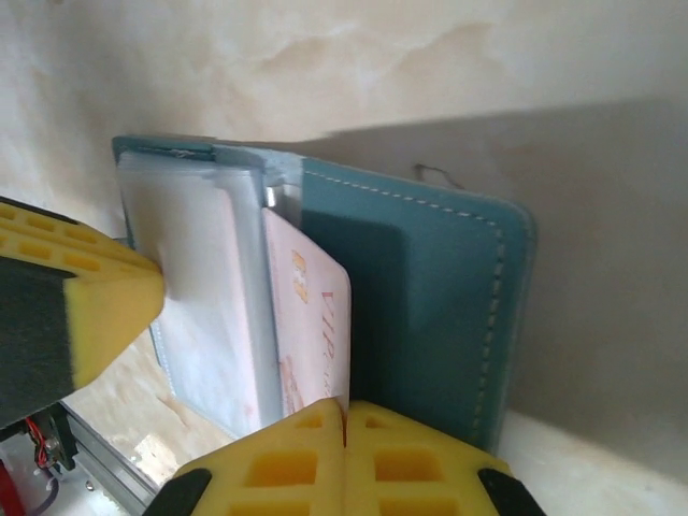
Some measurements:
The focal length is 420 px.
<question>Which has more distance from the camera: pixel 8,118 or pixel 348,126?</question>
<answer>pixel 8,118</answer>
<question>Which one is farther, camera-wise: pixel 261,48 or pixel 651,498?</question>
<answer>pixel 261,48</answer>
<question>depth of pixel 58,456
Answer in cm.</question>
<answer>approximately 37.7 centimetres</answer>
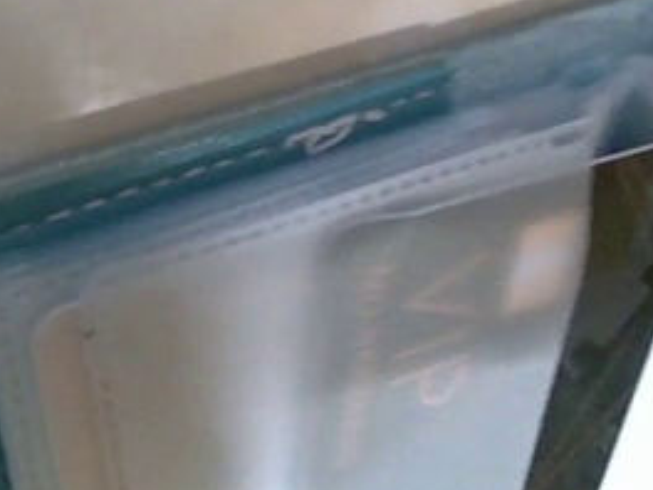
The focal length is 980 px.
<question>Which one is farther, camera-wise: pixel 6,258 or pixel 577,313?</question>
<answer>pixel 577,313</answer>
<question>depth of pixel 508,226
Answer in cm.</question>
<answer>approximately 10.0 centimetres</answer>
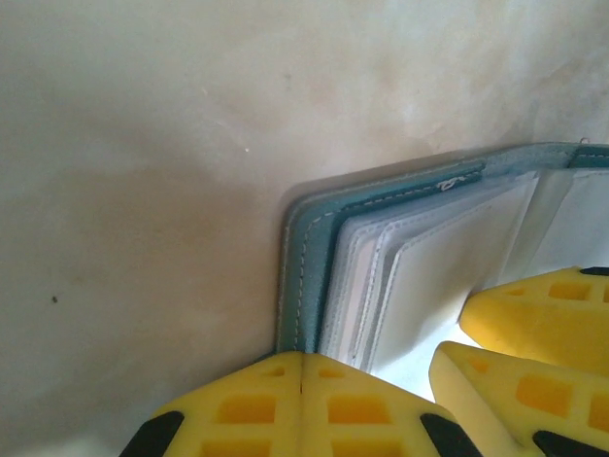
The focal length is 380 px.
<question>Which one is farther, camera-wise: pixel 529,159 or pixel 142,251?</question>
<answer>pixel 529,159</answer>
<question>depth of pixel 431,132
Answer in cm.</question>
<answer>approximately 8.6 centimetres</answer>
